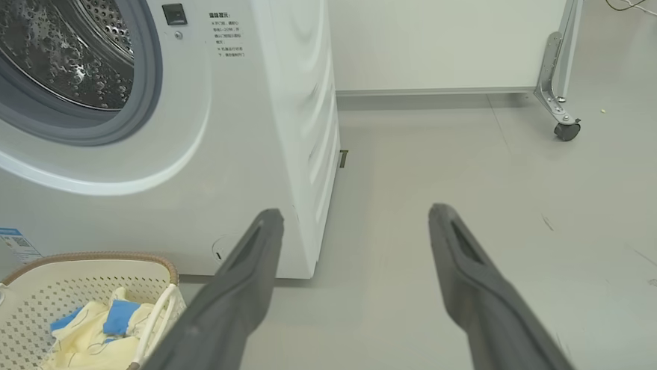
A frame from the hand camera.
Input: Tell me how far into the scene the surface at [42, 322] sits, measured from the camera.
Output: 63.1 centimeters.
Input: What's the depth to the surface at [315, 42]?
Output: 64.3 centimeters.
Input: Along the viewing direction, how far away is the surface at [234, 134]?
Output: 47.2 centimeters.
